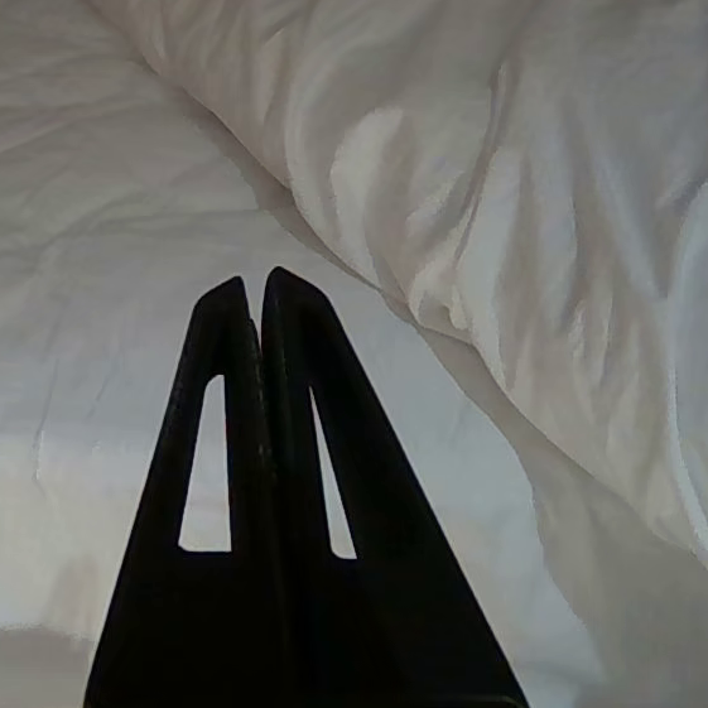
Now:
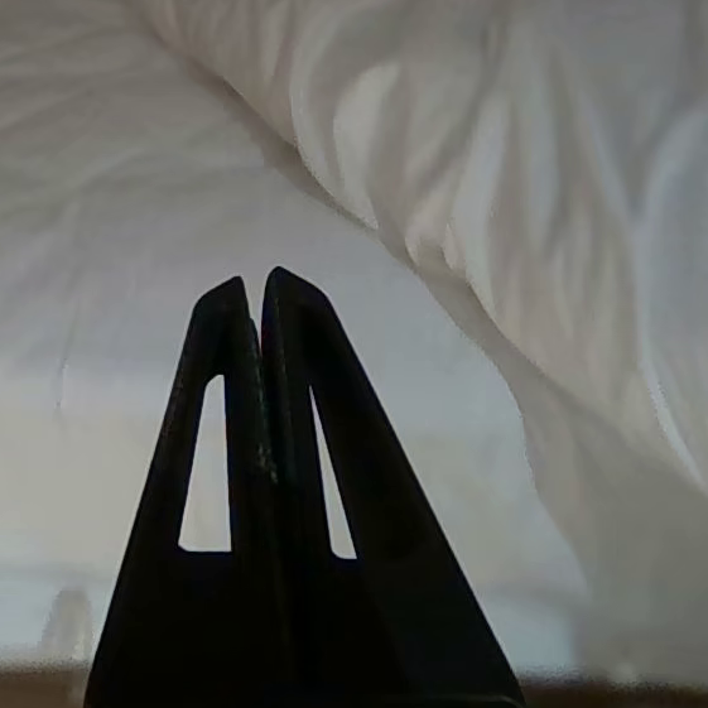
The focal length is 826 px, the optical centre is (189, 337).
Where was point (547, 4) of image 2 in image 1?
[559, 45]
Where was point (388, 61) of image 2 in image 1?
[390, 104]
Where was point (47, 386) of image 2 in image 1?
[22, 453]
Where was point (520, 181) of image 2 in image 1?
[534, 243]
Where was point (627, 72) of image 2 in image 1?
[650, 126]
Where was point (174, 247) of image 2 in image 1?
[160, 300]
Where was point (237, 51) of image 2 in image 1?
[229, 85]
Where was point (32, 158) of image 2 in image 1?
[10, 198]
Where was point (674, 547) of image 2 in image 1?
[694, 628]
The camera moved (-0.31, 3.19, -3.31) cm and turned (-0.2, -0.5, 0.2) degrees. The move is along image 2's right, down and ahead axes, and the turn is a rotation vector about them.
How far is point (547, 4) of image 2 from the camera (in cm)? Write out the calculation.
Same point in image 1: (559, 45)
Lens distortion: small
Corrected for the turn = (559, 45) rotated by (0.2, 0.5, -0.2) degrees = (567, 39)
Parallax in y = 39 - 4 = 35 px
Pixels from centre = 39 - 337 = -298 px
Depth = (focal length * move down - pixels from centre * move ahead) / parallax = (826 * 3.19 - (-298) * (-3.31)) / 35 = (2634.94 - 986.38) / 35 = 1648.56 / 35 = 47.1 cm
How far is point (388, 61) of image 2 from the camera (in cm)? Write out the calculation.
Same point in image 1: (390, 104)
Lens distortion: small
Corrected for the turn = (390, 104) rotated by (0.2, 0.5, -0.2) degrees = (397, 100)
Parallax in y = 100 - 61 = 39 px
Pixels from centre = 100 - 337 = -237 px
Depth = (focal length * move down - pixels from centre * move ahead) / parallax = (826 * 3.19 - (-237) * (-3.31)) / 39 = (2634.94 - 784.47) / 39 = 1850.47 / 39 = 47.4 cm
